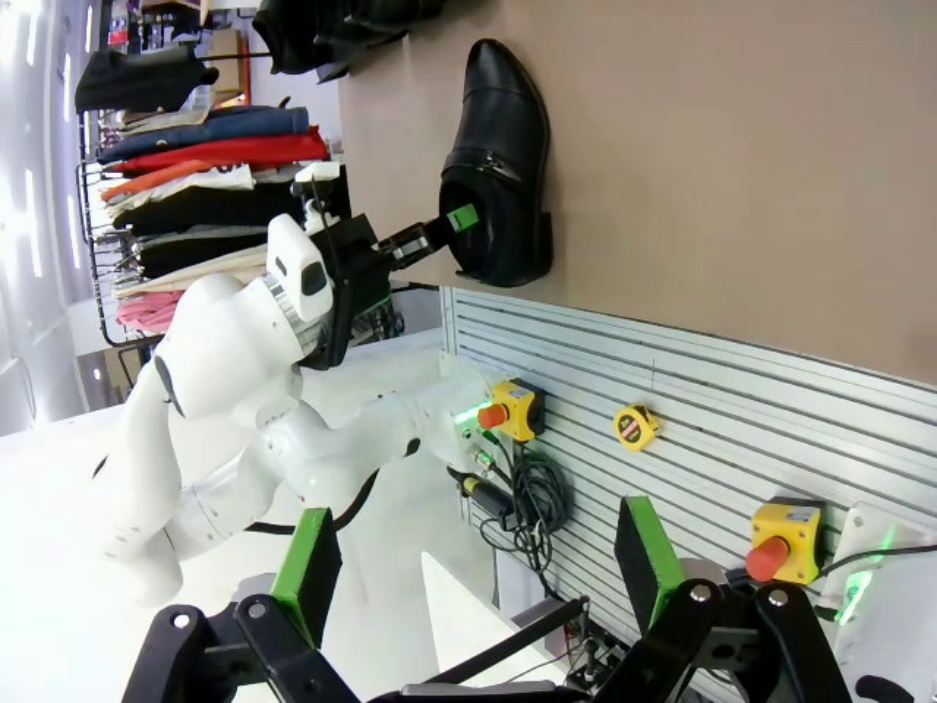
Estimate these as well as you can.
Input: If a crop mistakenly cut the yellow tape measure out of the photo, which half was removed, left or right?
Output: right
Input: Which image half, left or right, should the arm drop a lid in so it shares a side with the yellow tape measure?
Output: right
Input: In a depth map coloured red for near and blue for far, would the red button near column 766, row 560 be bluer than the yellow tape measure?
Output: no
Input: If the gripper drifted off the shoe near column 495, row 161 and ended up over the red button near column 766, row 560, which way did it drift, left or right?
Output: right
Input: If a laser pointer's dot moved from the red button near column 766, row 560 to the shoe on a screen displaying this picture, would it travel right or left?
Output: left
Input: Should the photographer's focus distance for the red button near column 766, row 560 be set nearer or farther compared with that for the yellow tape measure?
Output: nearer
